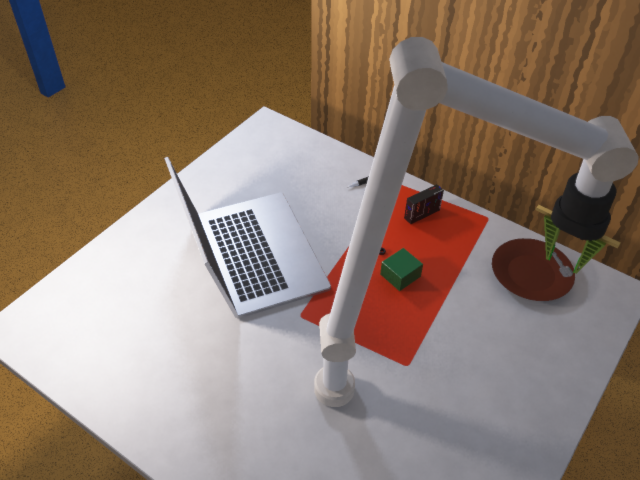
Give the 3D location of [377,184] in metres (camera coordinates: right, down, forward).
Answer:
(0.078, -0.076, 0.947)

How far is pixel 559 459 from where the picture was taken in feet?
4.227

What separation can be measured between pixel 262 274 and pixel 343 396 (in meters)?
0.364

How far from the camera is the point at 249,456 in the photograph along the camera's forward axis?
1284 mm

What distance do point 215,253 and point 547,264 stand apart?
2.520 feet

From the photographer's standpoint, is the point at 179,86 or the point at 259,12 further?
the point at 259,12

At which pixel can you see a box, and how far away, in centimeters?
(401, 269), 153.4 centimeters

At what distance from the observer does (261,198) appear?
172.6cm

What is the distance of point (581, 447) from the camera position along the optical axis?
2.029m

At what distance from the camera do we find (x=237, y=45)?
3439mm

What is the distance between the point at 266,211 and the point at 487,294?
22.03 inches

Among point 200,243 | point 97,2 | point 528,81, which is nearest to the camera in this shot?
point 200,243

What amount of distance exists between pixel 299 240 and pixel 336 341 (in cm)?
47.1

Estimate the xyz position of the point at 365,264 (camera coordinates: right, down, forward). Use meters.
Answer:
(0.070, 0.038, 1.063)

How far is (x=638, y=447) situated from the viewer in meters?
2.032

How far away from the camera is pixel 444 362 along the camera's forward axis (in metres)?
1.427

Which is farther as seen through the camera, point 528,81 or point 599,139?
point 528,81

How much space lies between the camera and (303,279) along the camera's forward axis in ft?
5.097
